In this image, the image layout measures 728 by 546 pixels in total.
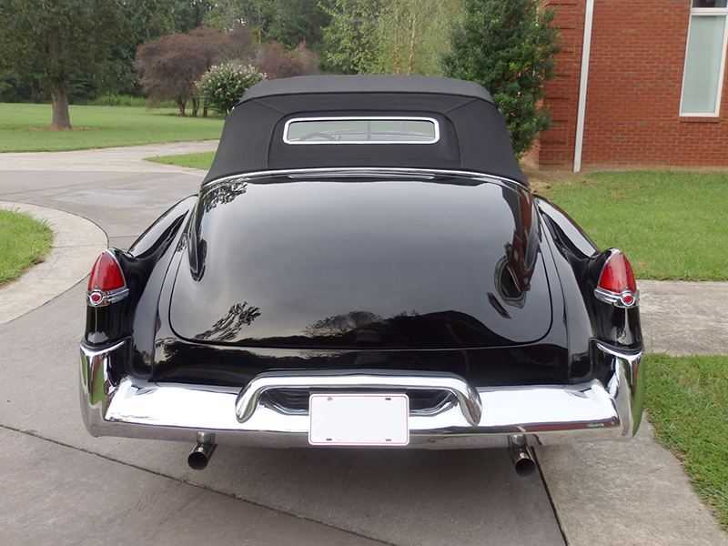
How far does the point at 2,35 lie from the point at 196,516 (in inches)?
1028

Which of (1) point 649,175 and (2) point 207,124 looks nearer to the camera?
(1) point 649,175

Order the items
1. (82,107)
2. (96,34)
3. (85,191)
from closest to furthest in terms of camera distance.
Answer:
(85,191) → (96,34) → (82,107)

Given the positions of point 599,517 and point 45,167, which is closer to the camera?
point 599,517

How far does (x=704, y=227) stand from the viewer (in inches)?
275

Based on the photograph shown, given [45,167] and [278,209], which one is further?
[45,167]

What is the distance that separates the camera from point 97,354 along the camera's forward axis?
2.18 m

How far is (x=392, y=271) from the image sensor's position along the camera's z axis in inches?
85.8

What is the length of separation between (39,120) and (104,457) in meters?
33.3

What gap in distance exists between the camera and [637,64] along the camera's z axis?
11.4 m

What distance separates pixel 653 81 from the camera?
1152 centimetres

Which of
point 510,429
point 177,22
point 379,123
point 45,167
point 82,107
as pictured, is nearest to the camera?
point 510,429

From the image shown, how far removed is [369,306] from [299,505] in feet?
2.72

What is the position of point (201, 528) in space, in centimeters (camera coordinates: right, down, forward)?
(-57, 89, 224)

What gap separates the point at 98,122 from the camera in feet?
103

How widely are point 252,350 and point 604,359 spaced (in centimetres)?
117

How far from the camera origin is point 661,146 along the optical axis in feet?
38.8

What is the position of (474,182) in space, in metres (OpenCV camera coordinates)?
(0.48, -0.39, 2.80)

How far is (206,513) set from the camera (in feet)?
7.62

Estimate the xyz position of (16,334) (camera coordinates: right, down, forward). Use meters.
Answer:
(-2.17, 0.38, 4.02)

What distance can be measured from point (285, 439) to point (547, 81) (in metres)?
10.5

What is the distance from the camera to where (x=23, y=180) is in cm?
1080

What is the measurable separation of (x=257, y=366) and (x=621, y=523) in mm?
1377
